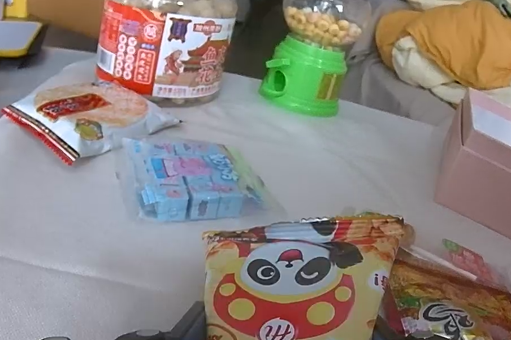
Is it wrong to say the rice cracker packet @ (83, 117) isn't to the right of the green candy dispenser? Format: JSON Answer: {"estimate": "no"}
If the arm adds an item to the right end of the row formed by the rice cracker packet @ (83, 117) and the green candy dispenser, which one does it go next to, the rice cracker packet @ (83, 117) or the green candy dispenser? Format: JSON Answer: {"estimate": "the green candy dispenser"}
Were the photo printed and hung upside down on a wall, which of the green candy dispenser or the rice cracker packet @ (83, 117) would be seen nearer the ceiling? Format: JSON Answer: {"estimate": "the rice cracker packet"}
